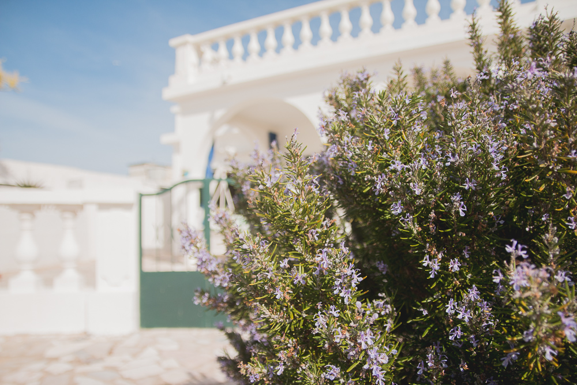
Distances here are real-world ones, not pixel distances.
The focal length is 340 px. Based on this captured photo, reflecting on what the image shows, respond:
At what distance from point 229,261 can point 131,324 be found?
390 centimetres

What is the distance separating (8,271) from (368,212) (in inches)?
483

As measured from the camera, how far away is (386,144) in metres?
1.27

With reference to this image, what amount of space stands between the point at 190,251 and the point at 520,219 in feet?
4.32

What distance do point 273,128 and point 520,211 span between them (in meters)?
10.7

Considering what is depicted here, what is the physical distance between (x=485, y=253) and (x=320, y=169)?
30.1 inches

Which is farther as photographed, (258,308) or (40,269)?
(40,269)

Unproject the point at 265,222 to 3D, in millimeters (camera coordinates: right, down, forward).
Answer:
(-81, 107, 1231)

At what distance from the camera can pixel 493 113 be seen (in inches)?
50.4

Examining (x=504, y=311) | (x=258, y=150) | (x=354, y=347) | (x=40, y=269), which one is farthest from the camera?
(x=40, y=269)

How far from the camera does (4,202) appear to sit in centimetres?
461

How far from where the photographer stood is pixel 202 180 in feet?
15.3

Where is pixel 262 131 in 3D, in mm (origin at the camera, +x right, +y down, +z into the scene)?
(-837, -1975, 11234)

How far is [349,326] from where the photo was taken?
1081 mm

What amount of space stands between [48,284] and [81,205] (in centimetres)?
439

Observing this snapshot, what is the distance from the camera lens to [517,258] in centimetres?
122

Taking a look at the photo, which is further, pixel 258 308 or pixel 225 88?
pixel 225 88

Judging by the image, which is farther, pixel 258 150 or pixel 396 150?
pixel 258 150

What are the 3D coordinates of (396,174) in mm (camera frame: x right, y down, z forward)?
(369, -61, 1182)

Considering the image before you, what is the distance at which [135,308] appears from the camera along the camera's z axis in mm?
4676

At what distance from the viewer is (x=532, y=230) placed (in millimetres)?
1159

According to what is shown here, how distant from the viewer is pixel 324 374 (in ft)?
3.59

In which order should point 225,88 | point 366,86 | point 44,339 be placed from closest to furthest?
point 366,86
point 44,339
point 225,88
